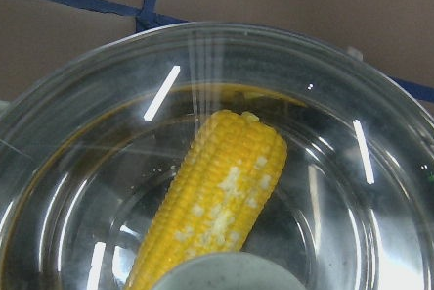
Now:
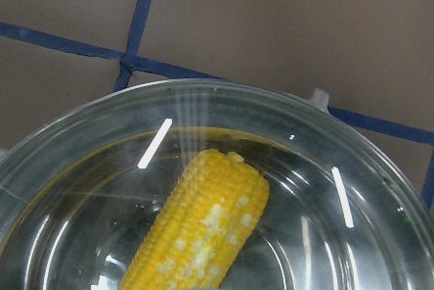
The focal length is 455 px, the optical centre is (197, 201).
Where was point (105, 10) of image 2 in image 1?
out of view
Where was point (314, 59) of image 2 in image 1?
[340, 17]
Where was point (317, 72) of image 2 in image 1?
[343, 31]
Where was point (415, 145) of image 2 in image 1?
out of view
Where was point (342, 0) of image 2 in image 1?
out of view
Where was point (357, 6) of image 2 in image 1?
out of view
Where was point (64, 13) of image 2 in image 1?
out of view
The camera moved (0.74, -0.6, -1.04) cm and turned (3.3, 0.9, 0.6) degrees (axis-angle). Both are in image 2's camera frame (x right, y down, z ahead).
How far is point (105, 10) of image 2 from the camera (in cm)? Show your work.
In image 1: out of view, so can't triangulate
Depth by eye: about 33.0 cm
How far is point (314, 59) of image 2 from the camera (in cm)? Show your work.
In image 1: (340, 17)
Lens distortion: small
With the camera's turn undone = (340, 17) rotated by (-3.3, -0.9, -0.6) degrees = (328, 46)
Parallax in x = 328 - 314 = 14 px
Pixels from centre = 328 - 197 = 131 px
Depth = (focal length * move right - pixels from centre * move ahead) / parallax = (455 * 0.74 - 131 * (-1.04)) / 14 = (336.7 - (-136.24)) / 14 = 472.94 / 14 = 33.8 cm
